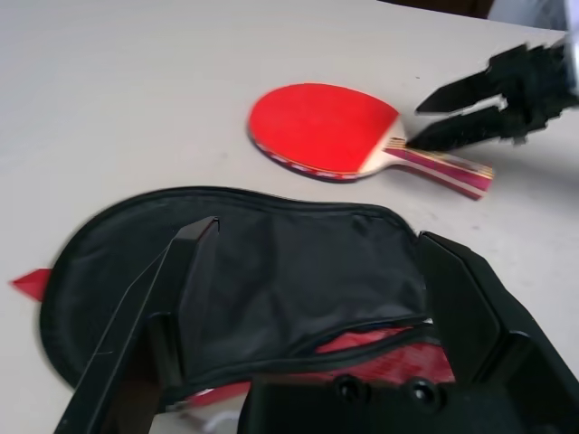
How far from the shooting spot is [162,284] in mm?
85

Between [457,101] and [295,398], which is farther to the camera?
[457,101]

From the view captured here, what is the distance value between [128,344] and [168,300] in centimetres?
1.3

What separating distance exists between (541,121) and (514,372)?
266mm

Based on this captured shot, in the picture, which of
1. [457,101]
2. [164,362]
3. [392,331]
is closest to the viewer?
[164,362]

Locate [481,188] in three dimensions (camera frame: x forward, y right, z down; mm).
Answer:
(323, 175, -28)

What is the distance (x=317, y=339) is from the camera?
0.707ft

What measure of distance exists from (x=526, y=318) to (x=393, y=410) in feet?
0.15

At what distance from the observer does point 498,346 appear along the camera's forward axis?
80mm

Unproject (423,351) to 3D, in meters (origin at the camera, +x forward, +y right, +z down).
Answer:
(0.213, 0.080, 0.079)

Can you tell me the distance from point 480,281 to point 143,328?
0.08 meters

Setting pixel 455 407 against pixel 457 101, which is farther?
pixel 457 101

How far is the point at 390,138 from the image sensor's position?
0.36 m

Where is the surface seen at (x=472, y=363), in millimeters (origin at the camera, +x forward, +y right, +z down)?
(88, 46, 36)

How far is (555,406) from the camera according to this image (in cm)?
6.9

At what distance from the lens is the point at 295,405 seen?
5.7cm

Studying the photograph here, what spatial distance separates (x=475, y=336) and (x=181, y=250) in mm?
79

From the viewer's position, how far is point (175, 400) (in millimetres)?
194

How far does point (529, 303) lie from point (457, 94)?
183 millimetres

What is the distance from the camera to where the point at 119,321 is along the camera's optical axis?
0.07 metres

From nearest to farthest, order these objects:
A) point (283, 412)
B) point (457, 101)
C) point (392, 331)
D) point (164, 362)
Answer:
point (283, 412) < point (164, 362) < point (392, 331) < point (457, 101)

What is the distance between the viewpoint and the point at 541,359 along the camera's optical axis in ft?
0.24

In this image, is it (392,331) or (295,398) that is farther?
(392,331)
